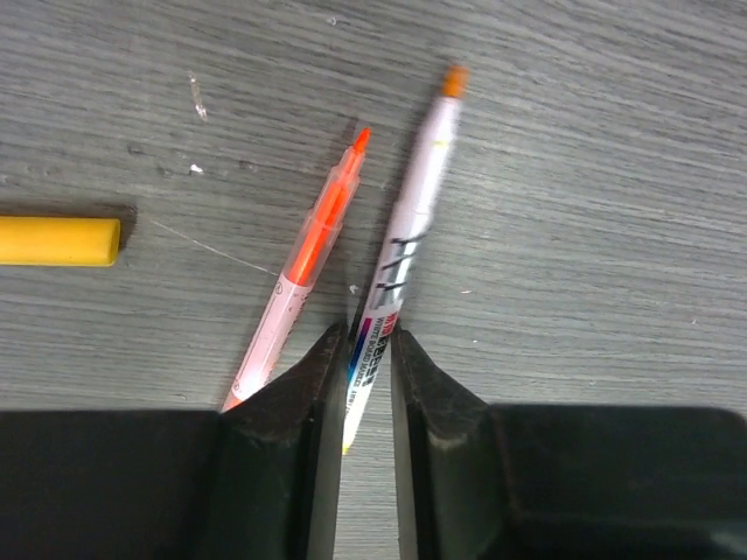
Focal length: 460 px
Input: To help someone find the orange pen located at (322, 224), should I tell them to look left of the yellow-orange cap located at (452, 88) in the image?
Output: Yes
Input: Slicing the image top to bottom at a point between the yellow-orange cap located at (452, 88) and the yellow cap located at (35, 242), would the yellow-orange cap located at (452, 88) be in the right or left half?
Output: Right
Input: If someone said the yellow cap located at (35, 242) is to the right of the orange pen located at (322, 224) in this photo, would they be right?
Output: No
